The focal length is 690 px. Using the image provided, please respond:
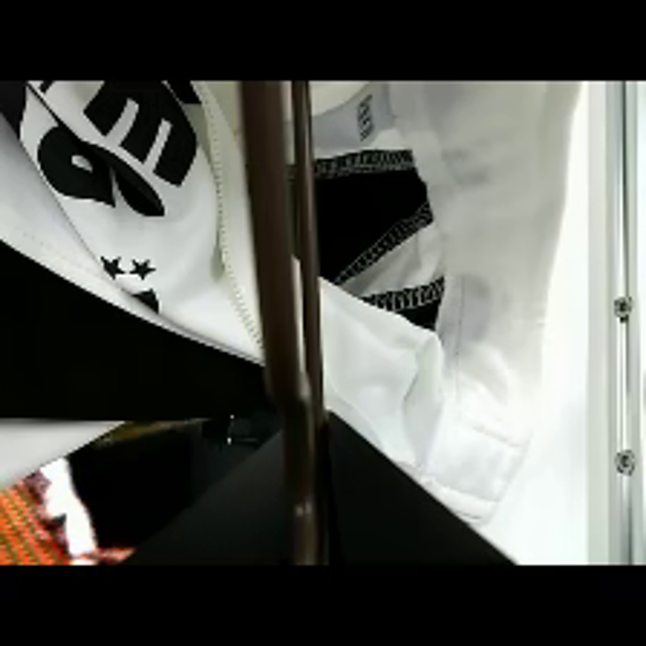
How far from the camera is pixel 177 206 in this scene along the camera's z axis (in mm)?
221

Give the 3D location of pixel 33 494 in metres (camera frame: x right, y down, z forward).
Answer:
(-0.087, 0.052, 0.226)

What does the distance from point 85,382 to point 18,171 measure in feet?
0.230

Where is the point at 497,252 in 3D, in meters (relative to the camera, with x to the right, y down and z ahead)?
(0.082, -0.034, 0.291)

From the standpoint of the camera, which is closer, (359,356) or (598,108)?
(359,356)

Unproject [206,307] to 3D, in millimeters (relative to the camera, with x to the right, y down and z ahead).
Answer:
(-31, -9, 223)

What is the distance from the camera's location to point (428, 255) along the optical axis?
27.6cm

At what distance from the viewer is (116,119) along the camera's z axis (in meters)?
0.214

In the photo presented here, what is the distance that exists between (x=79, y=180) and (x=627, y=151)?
0.859 ft

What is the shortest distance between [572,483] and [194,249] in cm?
18.8

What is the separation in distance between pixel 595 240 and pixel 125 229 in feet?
0.717

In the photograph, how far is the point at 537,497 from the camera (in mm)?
286

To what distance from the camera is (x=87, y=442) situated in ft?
0.762

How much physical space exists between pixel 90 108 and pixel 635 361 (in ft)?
0.813

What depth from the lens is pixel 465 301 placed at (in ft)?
0.937

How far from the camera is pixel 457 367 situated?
277 mm

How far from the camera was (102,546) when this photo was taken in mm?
229

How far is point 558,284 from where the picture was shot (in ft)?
1.017

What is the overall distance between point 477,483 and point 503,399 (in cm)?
3.6
